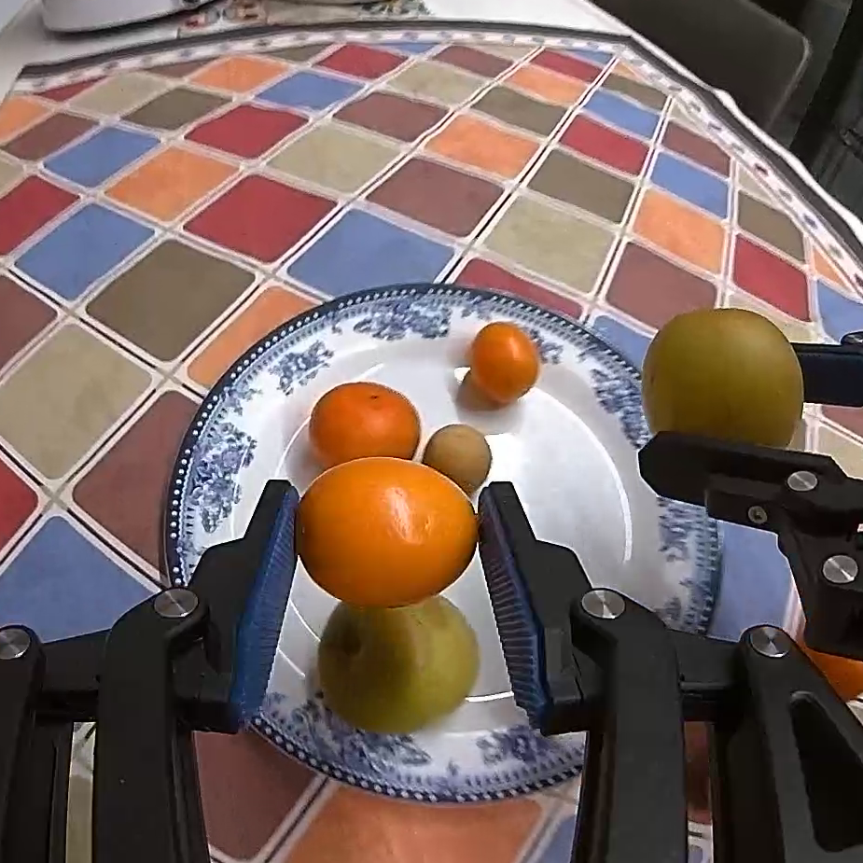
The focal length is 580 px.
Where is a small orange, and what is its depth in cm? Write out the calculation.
Location: (506, 359)
Edges: (477, 335), (529, 388)
Size in the image = √((529 − 477)² + (388 − 335)²) = 74 px
Real size ≈ 3.1 cm
Distance = focal length × real size ÷ size in the image = 580 × 3.1 ÷ 74 = 24.3 cm
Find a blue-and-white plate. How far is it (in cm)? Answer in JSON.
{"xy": [568, 443], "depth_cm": 23.5}
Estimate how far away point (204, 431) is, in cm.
21.5
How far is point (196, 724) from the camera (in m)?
0.063
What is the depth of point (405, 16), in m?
0.564
